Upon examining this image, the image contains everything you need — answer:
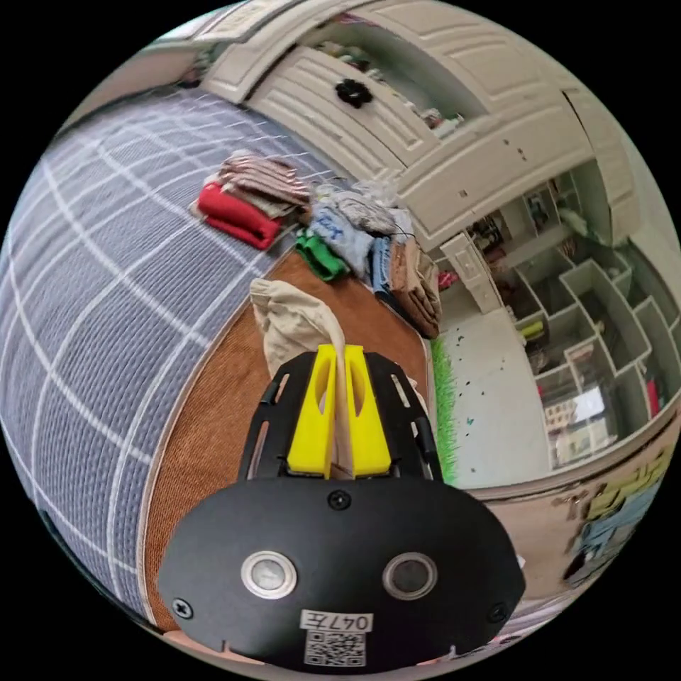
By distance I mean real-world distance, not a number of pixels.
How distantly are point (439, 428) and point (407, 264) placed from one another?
4.879 ft

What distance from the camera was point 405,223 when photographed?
1050 millimetres

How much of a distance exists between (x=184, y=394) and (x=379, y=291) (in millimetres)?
712

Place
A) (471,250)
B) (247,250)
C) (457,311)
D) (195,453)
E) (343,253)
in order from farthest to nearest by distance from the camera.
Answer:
1. (457,311)
2. (471,250)
3. (343,253)
4. (247,250)
5. (195,453)

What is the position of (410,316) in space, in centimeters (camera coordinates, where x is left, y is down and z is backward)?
(-29.3, -12.5, -83.3)

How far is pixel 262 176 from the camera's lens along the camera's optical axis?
0.432 metres

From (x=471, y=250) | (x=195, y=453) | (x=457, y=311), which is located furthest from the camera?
(x=457, y=311)

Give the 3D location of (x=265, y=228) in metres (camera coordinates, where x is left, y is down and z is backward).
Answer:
(0.203, -0.307, -0.451)

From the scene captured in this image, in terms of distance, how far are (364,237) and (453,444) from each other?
1.684m

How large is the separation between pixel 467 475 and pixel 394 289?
155.0 centimetres

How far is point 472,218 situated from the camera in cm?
105.9

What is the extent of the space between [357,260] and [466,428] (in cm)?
159.0

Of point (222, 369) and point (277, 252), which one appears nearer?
point (222, 369)

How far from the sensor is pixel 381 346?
0.684 meters

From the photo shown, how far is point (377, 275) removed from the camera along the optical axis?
78.3 centimetres

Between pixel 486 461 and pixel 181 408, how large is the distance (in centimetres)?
181.6

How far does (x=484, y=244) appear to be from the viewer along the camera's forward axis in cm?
169.7

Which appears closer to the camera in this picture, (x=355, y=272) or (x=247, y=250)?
(x=247, y=250)

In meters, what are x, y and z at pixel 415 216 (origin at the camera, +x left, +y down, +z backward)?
(-0.502, -0.895, -1.162)

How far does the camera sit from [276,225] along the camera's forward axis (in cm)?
47.8

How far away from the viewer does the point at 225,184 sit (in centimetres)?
38.7

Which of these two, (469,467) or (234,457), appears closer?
(234,457)

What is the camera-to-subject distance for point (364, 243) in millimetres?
761
